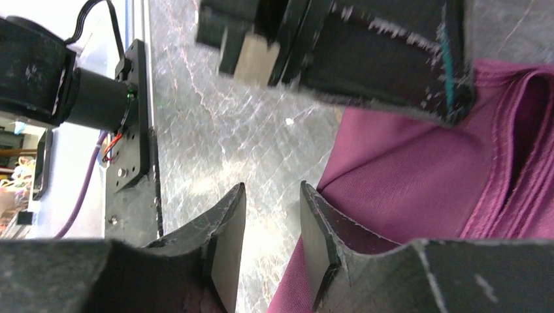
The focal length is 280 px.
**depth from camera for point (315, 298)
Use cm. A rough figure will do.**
9 cm.

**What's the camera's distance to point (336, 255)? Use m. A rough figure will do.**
0.06 m.

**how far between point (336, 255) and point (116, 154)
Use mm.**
338 mm.

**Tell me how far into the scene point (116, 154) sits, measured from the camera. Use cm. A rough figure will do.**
33 cm.

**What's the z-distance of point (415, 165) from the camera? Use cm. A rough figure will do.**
12 cm.

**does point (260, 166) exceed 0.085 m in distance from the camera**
Yes.

